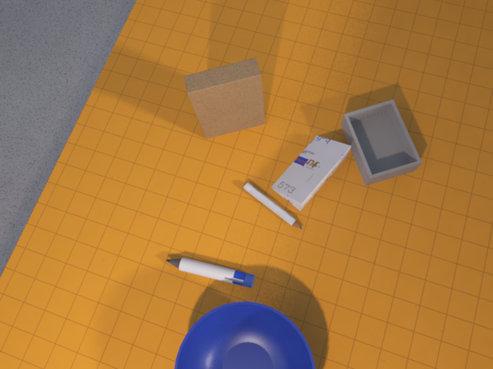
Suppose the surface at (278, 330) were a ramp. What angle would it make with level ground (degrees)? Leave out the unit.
53
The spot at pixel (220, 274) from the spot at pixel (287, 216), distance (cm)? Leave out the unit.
11
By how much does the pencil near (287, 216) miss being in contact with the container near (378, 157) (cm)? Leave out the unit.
10
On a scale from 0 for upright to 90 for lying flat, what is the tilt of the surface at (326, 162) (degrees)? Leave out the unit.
52
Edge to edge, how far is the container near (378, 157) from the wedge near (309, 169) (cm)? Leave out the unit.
1
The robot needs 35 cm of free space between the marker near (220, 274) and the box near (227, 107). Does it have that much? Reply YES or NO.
NO
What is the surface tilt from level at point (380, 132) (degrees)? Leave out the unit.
0
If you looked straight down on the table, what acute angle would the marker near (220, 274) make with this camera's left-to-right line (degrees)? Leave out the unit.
14
